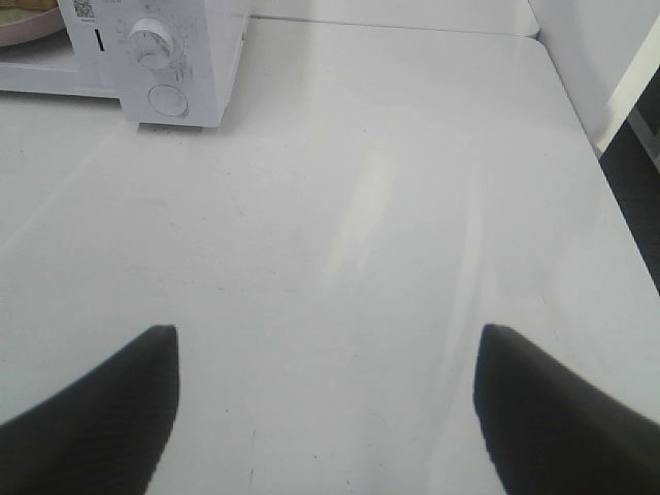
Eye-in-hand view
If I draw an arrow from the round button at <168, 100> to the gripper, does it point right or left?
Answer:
right
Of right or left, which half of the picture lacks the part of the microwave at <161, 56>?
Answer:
right
